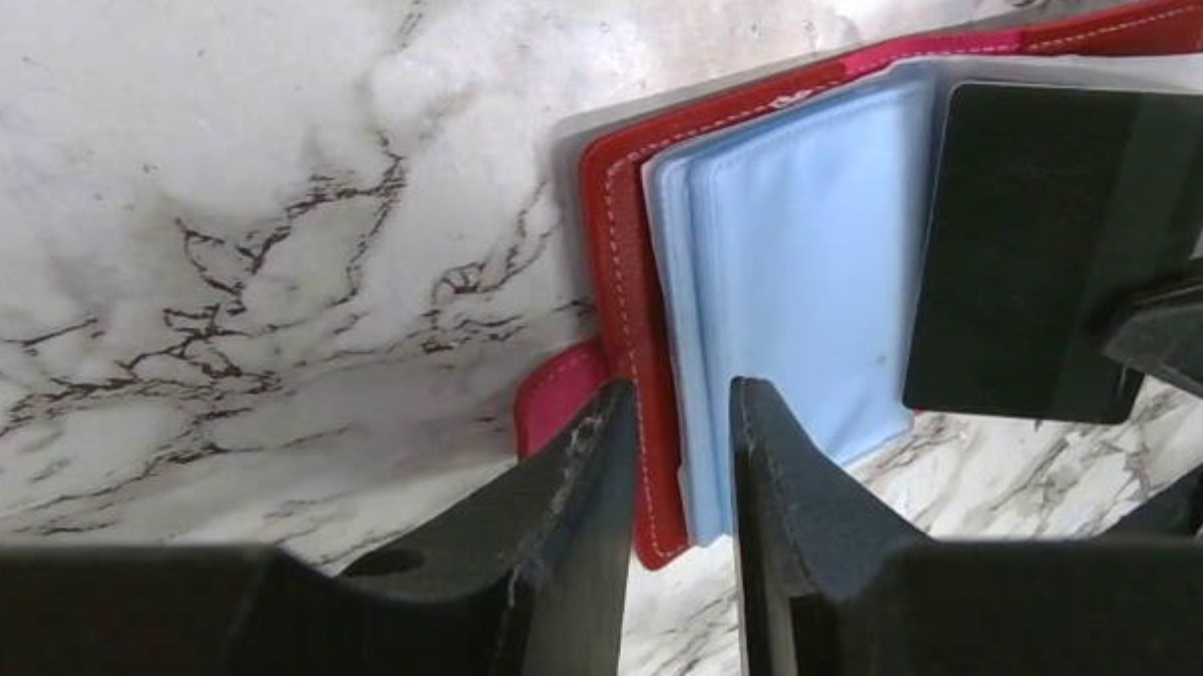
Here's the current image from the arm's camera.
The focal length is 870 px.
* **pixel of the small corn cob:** no small corn cob visible
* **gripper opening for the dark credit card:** 5 centimetres
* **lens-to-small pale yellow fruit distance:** not in the image
